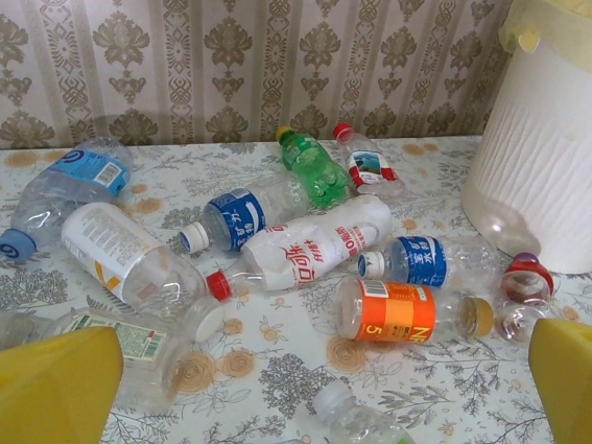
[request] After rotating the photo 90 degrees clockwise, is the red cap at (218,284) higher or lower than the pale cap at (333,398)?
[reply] higher
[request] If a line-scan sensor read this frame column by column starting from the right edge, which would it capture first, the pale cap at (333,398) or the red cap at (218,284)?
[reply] the pale cap
